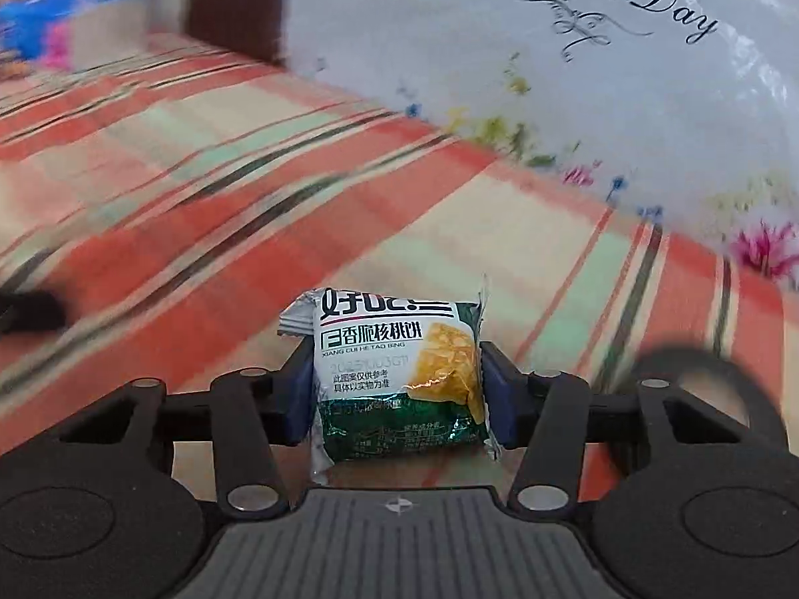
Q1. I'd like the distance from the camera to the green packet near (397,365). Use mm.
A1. ~114 mm.

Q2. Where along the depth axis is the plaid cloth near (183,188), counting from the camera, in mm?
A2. ~248 mm.

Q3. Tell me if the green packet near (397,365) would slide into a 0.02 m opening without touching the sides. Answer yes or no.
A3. No.

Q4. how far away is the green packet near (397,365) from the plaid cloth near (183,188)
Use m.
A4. ~0.188 m.

